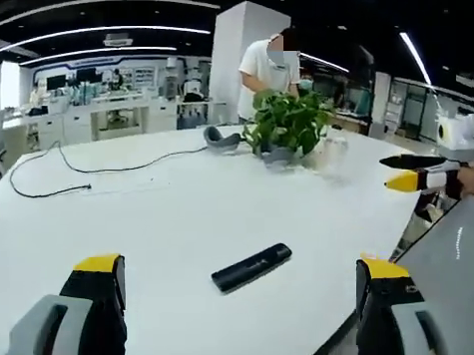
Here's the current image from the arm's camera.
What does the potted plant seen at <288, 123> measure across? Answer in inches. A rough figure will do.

11

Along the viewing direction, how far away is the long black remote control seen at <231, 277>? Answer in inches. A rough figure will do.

11

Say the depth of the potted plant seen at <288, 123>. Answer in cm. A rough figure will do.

77

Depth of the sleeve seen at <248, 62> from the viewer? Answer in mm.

1464

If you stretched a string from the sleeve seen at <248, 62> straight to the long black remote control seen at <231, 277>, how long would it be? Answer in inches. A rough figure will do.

58

